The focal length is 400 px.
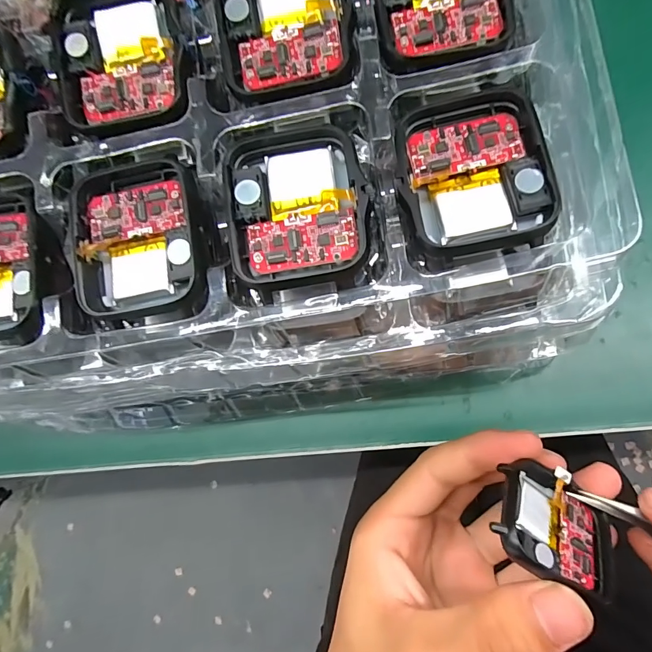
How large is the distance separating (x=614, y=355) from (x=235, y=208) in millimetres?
178

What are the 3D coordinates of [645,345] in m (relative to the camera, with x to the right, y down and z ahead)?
(0.152, 0.009, 0.173)

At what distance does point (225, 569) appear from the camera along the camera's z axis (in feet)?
2.828

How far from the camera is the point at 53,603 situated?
888 mm

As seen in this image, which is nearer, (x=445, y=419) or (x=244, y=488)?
(x=445, y=419)

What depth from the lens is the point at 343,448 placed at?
19.9 cm

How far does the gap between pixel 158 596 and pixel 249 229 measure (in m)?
1.009

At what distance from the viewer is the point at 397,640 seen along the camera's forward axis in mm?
129

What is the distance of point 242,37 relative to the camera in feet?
0.422

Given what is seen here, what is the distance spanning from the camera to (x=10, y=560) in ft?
3.072

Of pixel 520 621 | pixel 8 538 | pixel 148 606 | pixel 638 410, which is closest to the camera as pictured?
pixel 520 621

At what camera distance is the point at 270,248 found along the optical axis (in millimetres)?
114

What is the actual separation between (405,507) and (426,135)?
0.134 m

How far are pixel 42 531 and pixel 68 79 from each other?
1090 mm

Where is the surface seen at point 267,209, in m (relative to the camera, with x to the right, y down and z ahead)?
(-0.015, -0.032, 0.117)

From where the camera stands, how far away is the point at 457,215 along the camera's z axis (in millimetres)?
105

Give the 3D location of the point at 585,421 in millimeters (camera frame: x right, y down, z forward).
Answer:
(123, 45, 173)

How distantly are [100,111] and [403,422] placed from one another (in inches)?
6.42

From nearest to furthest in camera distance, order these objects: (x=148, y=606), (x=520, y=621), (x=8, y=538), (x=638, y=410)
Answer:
(x=520, y=621), (x=638, y=410), (x=148, y=606), (x=8, y=538)

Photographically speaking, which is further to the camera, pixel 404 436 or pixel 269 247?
pixel 404 436

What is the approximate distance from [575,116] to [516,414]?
126 mm

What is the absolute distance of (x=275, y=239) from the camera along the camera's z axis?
115 millimetres

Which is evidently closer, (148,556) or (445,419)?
(445,419)
